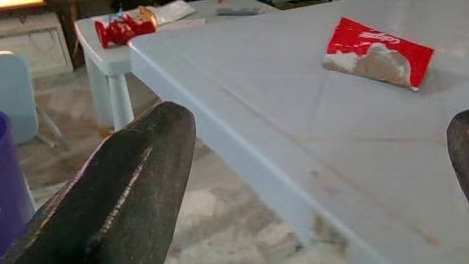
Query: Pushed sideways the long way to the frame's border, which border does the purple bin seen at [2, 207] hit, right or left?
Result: right
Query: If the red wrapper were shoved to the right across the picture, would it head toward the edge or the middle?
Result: the edge
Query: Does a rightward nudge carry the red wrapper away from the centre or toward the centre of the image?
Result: away from the centre
